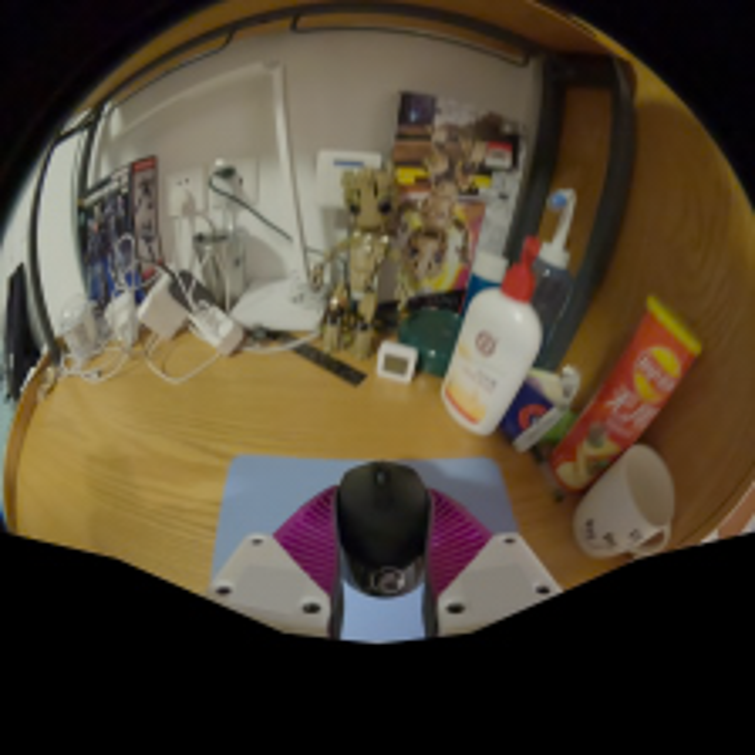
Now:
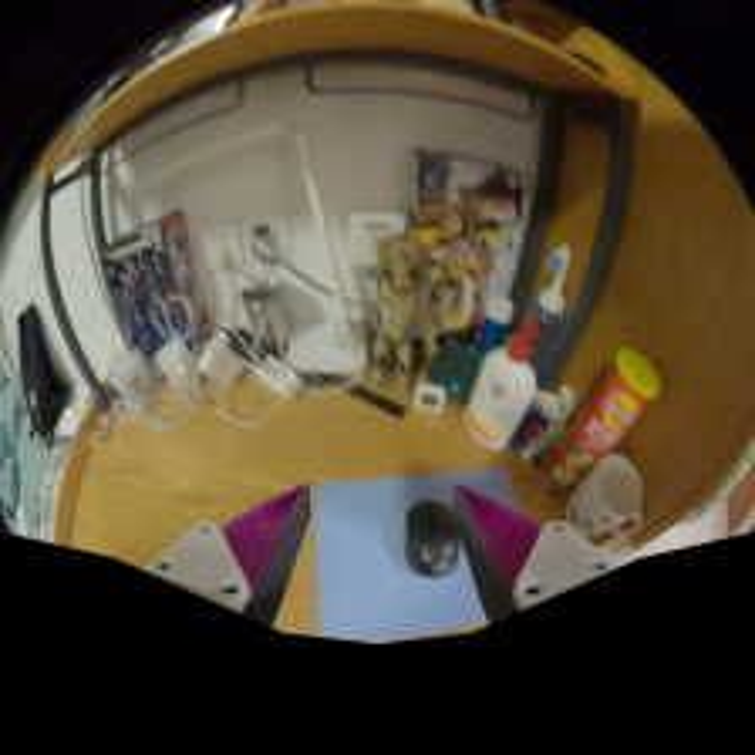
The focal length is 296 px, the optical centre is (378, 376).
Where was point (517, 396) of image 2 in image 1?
[514, 352]
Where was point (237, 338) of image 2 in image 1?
[177, 280]
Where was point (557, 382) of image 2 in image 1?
[559, 362]
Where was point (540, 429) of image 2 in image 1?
[541, 413]
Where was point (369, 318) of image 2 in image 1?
[329, 266]
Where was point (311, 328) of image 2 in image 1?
[270, 284]
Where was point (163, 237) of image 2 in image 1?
[130, 178]
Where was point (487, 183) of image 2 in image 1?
[477, 123]
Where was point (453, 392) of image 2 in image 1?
[427, 358]
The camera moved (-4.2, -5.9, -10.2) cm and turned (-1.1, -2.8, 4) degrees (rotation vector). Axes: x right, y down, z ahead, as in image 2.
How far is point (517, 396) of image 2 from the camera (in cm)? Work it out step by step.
Same point in image 1: (514, 352)
Lens distortion: too large to triangulate
Depth ≈ 32.1 cm
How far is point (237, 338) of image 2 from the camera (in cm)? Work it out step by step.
Same point in image 1: (177, 280)
Lens distortion: too large to triangulate
Depth ≈ 42.4 cm
